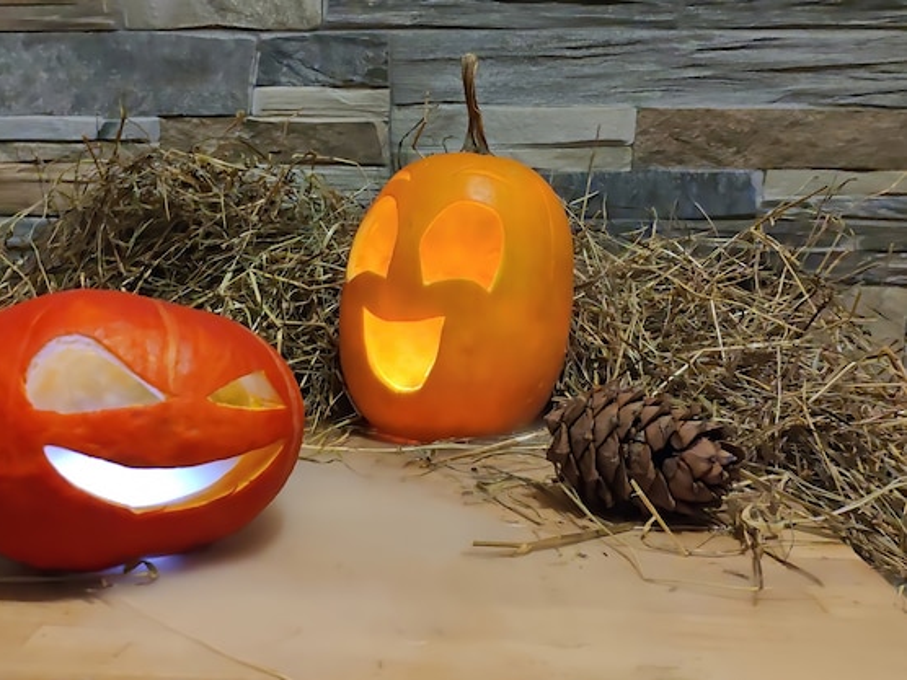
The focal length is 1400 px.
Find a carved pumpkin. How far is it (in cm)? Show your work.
Position in the image: (457, 294)
Endpoints: (428, 437), (473, 59)
Span in pixels = sqrt((473 - 428)^2 + (437 - 59)^2) = 381 px
Actual span: about 21.7 cm
Distance from the camera = focal length * actual span / span in pixels = 1400 * 21.7 / 381 = 79.7 cm
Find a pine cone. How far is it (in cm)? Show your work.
Position in the image: (640, 452)
Endpoints: (548, 429), (731, 473)
Span in pixels = sqrt((731 - 548)^2 + (473 - 429)^2) = 188 px
Actual span: about 9.1 cm
Distance from the camera = focal length * actual span / span in pixels = 1400 * 9.1 / 188 = 67.8 cm
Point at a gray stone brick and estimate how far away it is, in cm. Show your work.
Position in the image: (664, 193)
Endpoints: (552, 185), (760, 196)
Span in pixels = sqrt((760 - 552)^2 + (196 - 185)^2) = 208 px
Actual span: about 14.5 cm
Distance from the camera = focal length * actual span / span in pixels = 1400 * 14.5 / 208 = 97.6 cm
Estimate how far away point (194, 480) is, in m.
0.62
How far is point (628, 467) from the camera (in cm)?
67.6
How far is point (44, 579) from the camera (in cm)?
61.1
